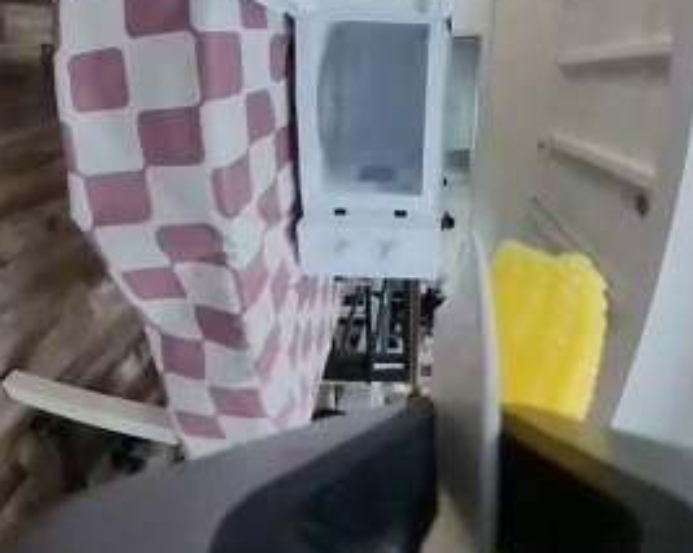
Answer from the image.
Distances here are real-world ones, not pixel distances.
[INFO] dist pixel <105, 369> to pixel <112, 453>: 0.274 m
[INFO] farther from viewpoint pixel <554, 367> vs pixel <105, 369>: pixel <105, 369>
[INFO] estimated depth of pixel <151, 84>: 0.392 m
